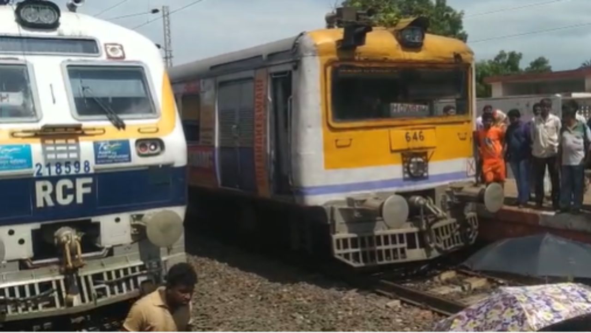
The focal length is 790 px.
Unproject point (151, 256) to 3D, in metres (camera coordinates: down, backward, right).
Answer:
(0.76, -6.69, -1.21)

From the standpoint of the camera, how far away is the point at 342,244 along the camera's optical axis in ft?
28.5

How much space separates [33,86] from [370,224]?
13.5ft

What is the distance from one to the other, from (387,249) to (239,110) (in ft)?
8.69

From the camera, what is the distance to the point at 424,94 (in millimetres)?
9383

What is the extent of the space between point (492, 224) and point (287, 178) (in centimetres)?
332

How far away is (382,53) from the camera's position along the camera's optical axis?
29.4ft

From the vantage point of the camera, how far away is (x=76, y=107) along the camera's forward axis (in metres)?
6.46

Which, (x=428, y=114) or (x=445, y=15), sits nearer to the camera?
(x=428, y=114)

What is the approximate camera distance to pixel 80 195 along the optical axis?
20.7 ft

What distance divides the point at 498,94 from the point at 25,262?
104 feet

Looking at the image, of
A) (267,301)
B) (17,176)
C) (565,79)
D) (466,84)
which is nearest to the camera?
(17,176)

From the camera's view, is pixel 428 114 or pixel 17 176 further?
pixel 428 114

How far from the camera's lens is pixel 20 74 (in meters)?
6.32

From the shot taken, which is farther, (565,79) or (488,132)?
(565,79)

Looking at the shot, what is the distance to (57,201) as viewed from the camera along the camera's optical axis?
6.21 meters

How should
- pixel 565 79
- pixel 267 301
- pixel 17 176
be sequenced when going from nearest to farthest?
pixel 17 176
pixel 267 301
pixel 565 79

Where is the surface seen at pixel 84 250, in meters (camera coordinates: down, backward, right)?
(0.69, -6.52, -1.74)

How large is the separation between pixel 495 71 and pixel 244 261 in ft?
158

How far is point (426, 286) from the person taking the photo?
8.81m

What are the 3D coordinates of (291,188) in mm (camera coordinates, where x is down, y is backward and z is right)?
(244, -8797, -44)

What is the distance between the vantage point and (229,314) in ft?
24.4

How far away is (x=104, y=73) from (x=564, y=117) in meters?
5.77
